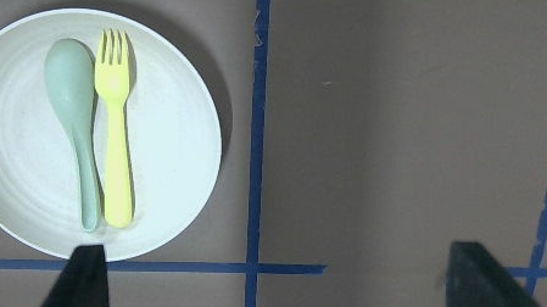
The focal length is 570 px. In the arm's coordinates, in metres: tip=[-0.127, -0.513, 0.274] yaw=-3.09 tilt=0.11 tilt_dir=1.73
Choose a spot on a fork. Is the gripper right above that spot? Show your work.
Fork: at (112, 59)
Spot straight below the gripper: (254, 55)
Error right in the picture ≈ -0.102 m
Error up in the picture ≈ 0.001 m
Picture right, in the arm's axes = (cos(yaw), sin(yaw)) = (cos(-3.09), sin(-3.09)) = (-0.999, -0.052)
Picture up, in the arm's axes = (-sin(yaw), cos(yaw)) = (0.052, -0.999)
Move = error right × picture right + error up × picture up = -0.102 × (-0.999, -0.052) + 0.001 × (0.052, -0.999) = (0.102, 0.004) m
Goal = tip + move = (-0.127, -0.513) + (0.102, 0.004) = (-0.025, -0.509) m
Distance to move = √(0.102² + 0.004²) = 0.102 m
Lined up (within 0.02 m)? 0.102 ≥ 0.02, so no
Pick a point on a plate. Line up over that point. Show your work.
Plate: at (15, 162)
Spot straight below the gripper: (254, 55)
Error right in the picture ≈ -0.189 m
Error up in the picture ≈ -0.082 m
Picture right, in the arm's axes = (cos(yaw), sin(yaw)) = (cos(-3.09), sin(-3.09)) = (-0.999, -0.052)
Picture up, in the arm's axes = (-sin(yaw), cos(yaw)) = (0.052, -0.999)
Move = error right × picture right + error up × picture up = -0.189 × (-0.999, -0.052) + (-0.082) × (0.052, -0.999) = (0.185, 0.092) m
Goal = tip + move = (-0.127, -0.513) + (0.185, 0.092) = (0.058, -0.421) m
Distance to move = √(0.185² + 0.092²) = 0.207 m
Lined up before moving (within 0.02 m)? 0.207 ≥ 0.02, so no
